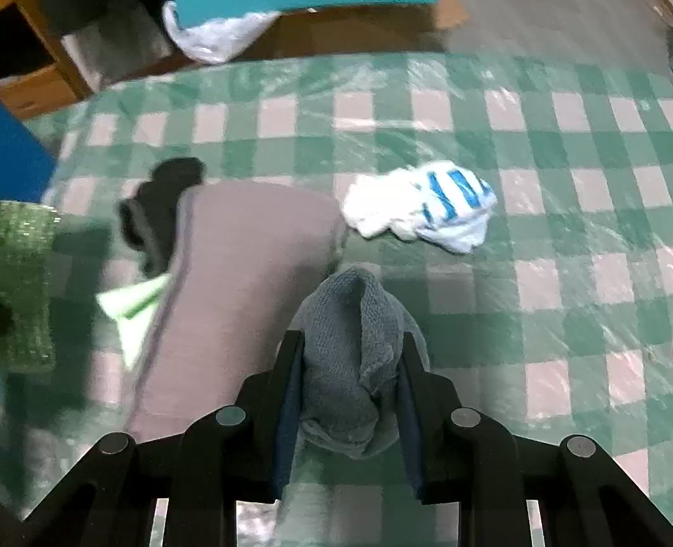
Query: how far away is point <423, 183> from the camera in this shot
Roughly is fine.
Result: roughly 0.21 meters
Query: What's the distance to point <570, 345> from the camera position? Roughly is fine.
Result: roughly 0.21 meters
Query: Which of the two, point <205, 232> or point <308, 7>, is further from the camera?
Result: point <308, 7>
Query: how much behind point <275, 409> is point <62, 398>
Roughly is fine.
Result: roughly 0.14 meters
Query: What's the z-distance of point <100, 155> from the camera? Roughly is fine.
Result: roughly 0.28 meters
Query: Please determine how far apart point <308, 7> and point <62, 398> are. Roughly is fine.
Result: roughly 0.49 meters
